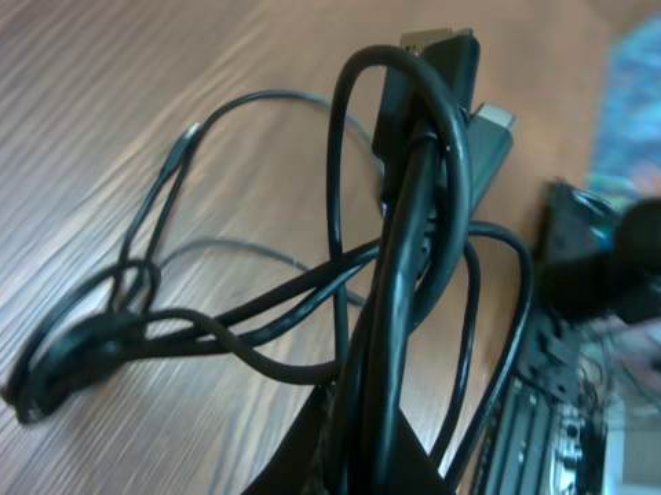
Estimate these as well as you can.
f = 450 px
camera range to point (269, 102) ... 40.1 cm.
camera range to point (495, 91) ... 53.0 cm.
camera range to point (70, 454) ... 27.2 cm.
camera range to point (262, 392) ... 32.3 cm.
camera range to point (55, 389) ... 27.6 cm.
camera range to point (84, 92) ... 34.2 cm.
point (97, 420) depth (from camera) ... 28.2 cm.
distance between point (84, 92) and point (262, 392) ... 25.7 cm.
